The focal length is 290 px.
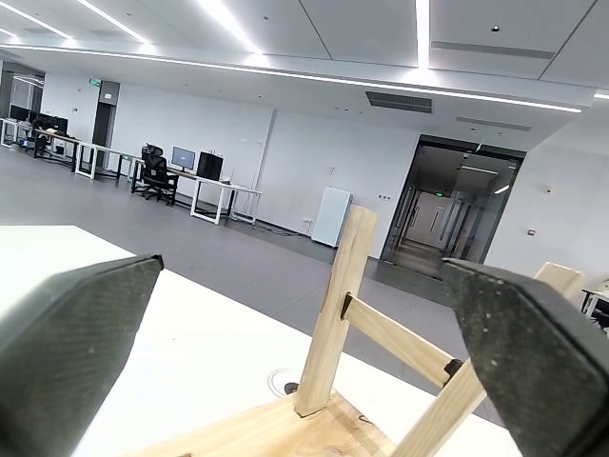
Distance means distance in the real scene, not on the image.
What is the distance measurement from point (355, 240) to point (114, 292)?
23.2 centimetres

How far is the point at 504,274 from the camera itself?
6.9 cm

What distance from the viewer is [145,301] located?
8.6 cm

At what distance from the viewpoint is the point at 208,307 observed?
489mm

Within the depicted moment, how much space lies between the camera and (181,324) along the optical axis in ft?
1.37

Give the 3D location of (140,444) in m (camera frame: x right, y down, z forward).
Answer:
(-0.127, 0.155, 0.225)

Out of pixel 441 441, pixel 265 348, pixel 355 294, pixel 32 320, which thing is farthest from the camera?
pixel 265 348

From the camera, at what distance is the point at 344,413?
0.31 m

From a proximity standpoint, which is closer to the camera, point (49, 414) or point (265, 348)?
point (49, 414)

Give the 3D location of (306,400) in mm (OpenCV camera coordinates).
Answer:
(3, 157, 292)

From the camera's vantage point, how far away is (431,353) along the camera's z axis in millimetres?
231

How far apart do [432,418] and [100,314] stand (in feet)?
0.80

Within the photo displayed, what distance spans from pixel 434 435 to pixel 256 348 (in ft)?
0.82

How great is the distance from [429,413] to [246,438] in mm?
152

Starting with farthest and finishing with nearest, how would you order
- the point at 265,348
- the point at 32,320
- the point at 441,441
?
the point at 265,348
the point at 441,441
the point at 32,320

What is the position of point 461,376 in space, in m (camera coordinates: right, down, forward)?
(0.114, 0.095, 0.209)

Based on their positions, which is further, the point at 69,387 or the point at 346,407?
the point at 346,407

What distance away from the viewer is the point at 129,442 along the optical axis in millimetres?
223

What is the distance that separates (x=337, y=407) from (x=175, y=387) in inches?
6.71

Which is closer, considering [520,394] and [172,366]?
[520,394]

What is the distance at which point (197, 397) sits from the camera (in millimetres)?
288

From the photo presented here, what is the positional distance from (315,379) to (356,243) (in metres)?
0.14

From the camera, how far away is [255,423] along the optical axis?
0.872 feet
